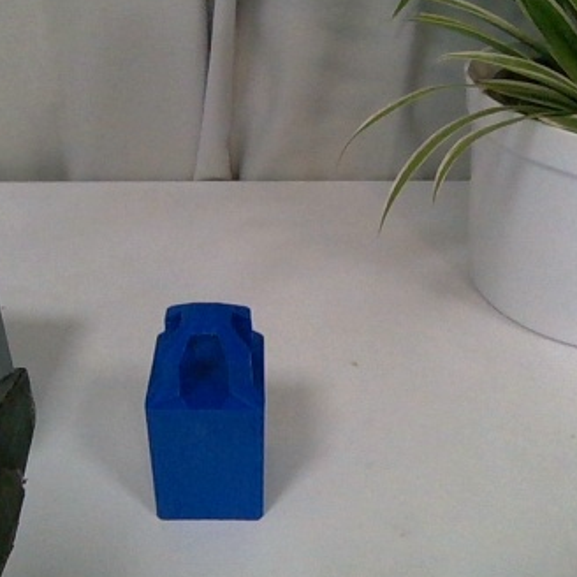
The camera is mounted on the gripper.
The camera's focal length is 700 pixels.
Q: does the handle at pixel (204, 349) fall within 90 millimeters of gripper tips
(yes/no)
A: no
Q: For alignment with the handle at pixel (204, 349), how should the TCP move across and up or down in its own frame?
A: left 28 millimeters; down 112 millimeters
